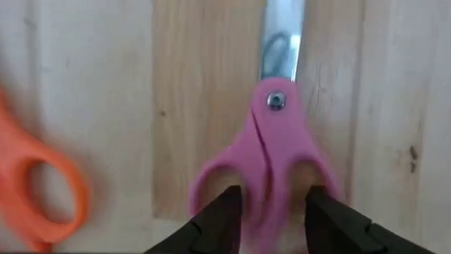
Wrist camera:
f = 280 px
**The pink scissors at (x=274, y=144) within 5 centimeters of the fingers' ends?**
Yes.

